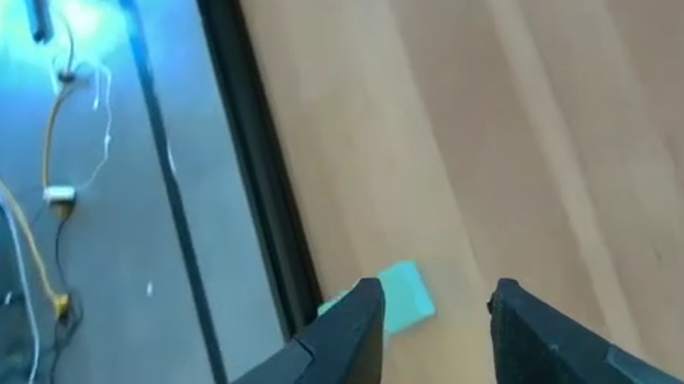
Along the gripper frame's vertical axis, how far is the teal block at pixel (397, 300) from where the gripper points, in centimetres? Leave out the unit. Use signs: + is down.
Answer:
6.8
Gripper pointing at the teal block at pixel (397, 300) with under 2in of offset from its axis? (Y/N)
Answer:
N
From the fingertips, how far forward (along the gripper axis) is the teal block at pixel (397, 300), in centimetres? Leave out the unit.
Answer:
12.1
